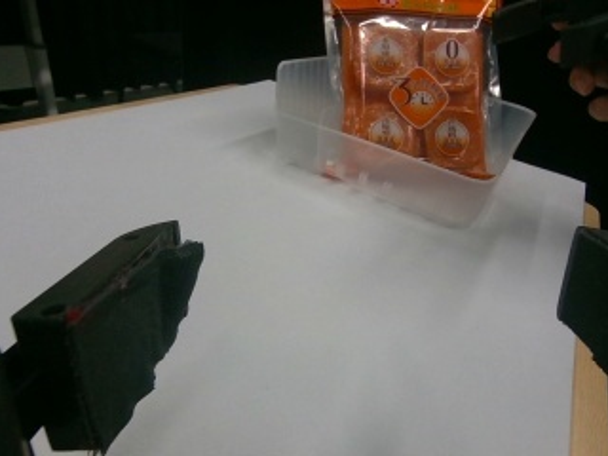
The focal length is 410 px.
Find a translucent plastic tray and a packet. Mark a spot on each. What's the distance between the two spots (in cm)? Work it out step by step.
Translucent plastic tray: pixel (447, 196), depth ≈ 34.7 cm
Packet: pixel (411, 52), depth ≈ 38.1 cm
Offset across the image ≈ 13.9 cm
Depth offset = 38.1 − 34.7 = 3.4 cm
Total distance = √(offset across the image² + depth offset²) = √(13.9² + 3.4²) = 14.3 cm
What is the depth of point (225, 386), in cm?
19.6
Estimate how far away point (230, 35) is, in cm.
139.1
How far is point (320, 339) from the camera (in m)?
0.23
